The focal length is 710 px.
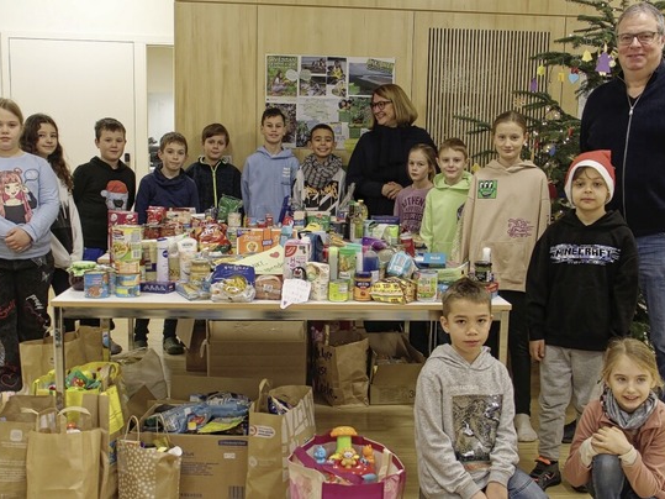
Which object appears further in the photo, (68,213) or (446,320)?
(68,213)

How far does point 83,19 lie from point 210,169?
279cm

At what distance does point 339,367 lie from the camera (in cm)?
358

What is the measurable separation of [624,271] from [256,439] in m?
1.49

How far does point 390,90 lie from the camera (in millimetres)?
4363

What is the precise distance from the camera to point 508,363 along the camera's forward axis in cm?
386

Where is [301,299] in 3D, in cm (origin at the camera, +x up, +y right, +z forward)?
(-18, -11, 253)

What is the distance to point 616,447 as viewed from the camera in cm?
221

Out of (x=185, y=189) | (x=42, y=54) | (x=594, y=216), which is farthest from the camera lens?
(x=42, y=54)

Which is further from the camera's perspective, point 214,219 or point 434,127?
point 434,127

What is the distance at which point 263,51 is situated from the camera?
494 centimetres

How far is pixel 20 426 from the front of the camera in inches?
91.1

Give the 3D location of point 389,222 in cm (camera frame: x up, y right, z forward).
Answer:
(13, 28, 349)

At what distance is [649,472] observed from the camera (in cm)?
222

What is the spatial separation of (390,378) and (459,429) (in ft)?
4.44

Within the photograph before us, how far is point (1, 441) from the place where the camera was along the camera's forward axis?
232 centimetres

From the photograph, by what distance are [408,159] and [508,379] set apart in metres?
2.01

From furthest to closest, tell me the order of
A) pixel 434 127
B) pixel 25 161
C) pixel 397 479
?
1. pixel 434 127
2. pixel 25 161
3. pixel 397 479

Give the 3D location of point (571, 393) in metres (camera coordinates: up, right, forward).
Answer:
(-0.59, 0.99, 2.94)

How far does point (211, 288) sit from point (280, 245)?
1.57ft

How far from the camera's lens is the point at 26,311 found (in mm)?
3620

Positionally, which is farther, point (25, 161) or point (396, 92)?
point (396, 92)

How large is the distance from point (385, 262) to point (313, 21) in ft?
9.03
